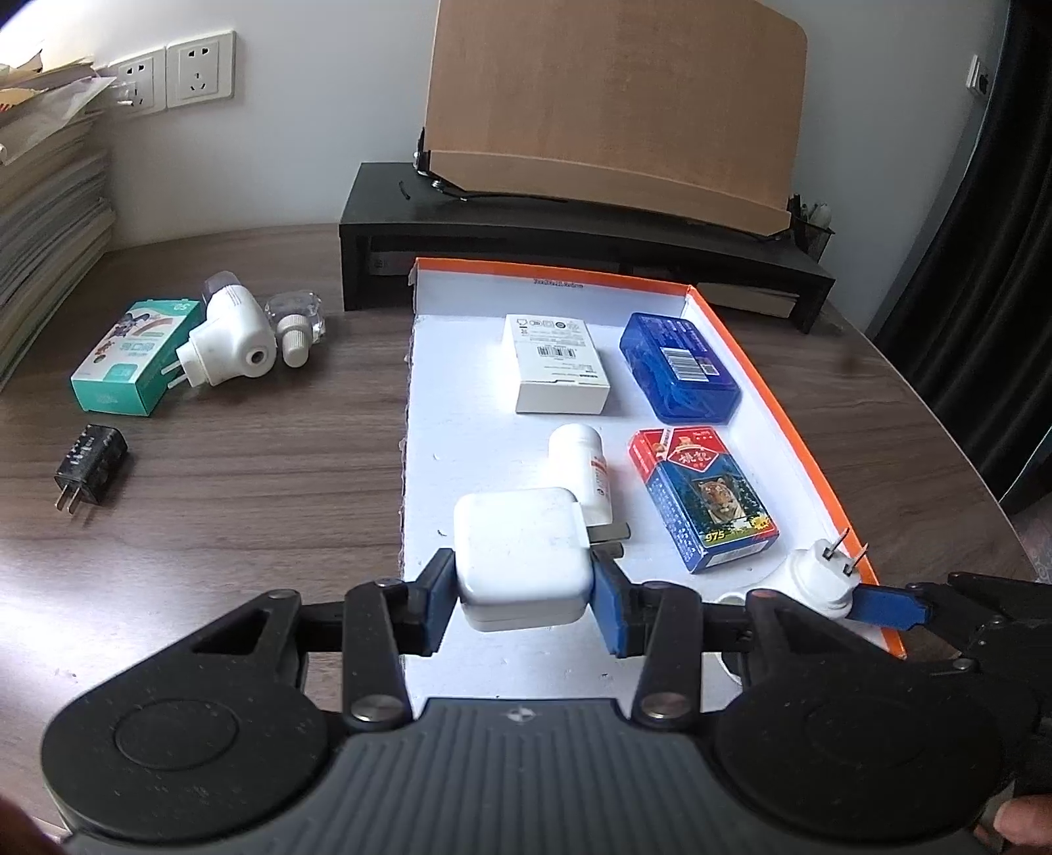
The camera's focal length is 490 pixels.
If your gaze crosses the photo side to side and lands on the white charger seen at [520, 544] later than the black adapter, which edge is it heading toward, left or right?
Right.

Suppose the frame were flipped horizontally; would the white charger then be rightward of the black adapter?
No.

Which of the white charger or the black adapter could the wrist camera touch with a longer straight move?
The black adapter.

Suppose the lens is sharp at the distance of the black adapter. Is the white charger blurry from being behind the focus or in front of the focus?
In front of the focus.

